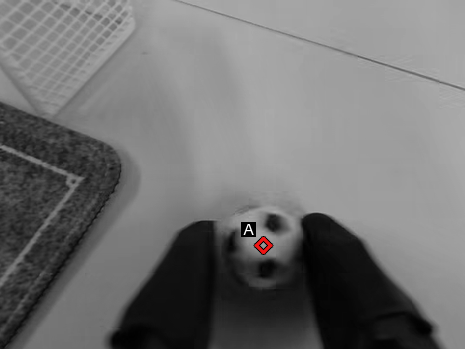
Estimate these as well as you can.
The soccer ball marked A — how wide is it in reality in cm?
2.1
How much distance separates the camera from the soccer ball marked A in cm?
8.3
